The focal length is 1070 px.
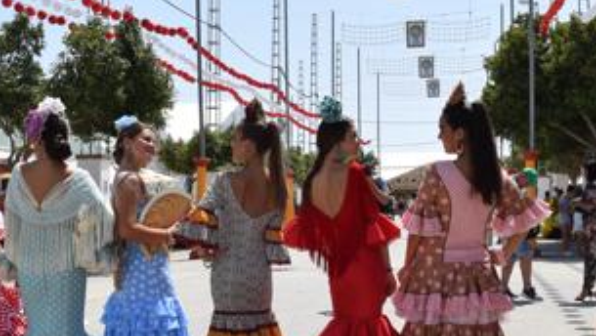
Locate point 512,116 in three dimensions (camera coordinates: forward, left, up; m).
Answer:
(35.55, -7.16, 1.73)

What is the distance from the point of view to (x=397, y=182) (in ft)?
234

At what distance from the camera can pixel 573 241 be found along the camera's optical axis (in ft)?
84.4

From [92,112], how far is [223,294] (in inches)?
1038

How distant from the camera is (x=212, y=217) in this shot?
18.1ft

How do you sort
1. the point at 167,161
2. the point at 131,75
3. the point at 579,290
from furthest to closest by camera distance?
the point at 167,161
the point at 131,75
the point at 579,290

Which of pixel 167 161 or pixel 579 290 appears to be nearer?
pixel 579 290

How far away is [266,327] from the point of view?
556 cm

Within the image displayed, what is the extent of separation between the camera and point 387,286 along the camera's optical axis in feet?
18.1

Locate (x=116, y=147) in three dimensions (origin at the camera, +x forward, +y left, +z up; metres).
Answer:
(5.91, 0.99, 0.11)

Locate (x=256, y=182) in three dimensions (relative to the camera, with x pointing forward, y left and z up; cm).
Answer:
(555, 21, -8)

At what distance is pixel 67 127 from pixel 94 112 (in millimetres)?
25992

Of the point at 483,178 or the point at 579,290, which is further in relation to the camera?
the point at 579,290

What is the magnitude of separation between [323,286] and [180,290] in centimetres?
210

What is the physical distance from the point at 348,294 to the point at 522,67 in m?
31.0

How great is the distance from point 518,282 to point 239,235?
35.6 ft

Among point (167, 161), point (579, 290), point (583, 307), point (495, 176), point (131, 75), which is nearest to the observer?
point (495, 176)

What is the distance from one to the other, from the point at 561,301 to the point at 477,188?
318 inches

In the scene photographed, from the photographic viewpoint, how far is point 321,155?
5507 millimetres

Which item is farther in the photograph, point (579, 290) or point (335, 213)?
point (579, 290)

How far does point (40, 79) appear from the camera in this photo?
1195 inches

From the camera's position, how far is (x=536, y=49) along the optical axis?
114 feet
